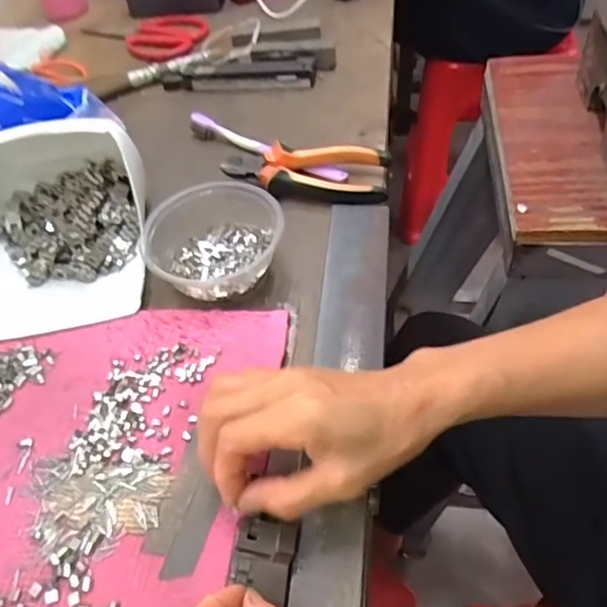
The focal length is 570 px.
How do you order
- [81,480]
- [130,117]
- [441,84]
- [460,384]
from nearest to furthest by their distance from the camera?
[460,384], [81,480], [130,117], [441,84]

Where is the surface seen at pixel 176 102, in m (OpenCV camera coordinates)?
(-0.141, -0.223, 0.634)

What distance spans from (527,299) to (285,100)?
1.071 feet

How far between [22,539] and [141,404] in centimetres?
10.3

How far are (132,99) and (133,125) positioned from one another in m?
0.061

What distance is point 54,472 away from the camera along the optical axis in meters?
0.364

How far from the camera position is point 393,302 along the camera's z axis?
42.91 inches

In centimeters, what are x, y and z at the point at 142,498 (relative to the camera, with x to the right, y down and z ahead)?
(-9.8, 11.8, 34.7)

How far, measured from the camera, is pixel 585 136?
1.906 feet

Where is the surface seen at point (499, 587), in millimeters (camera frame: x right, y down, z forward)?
(315, 456, 918)

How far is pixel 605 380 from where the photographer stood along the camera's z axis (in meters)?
0.322

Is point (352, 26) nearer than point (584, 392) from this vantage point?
No

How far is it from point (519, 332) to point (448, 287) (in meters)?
0.639

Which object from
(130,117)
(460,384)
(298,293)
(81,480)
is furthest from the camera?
(130,117)

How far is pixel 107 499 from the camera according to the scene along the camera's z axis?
0.348 m

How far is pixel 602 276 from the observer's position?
0.547 m

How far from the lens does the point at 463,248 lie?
0.873m

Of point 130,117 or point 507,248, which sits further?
point 130,117

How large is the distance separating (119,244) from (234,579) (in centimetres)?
28.6

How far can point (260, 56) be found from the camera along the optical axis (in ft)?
2.114

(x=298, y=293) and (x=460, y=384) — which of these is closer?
(x=460, y=384)

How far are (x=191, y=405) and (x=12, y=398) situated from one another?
0.427 ft

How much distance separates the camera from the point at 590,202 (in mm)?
526
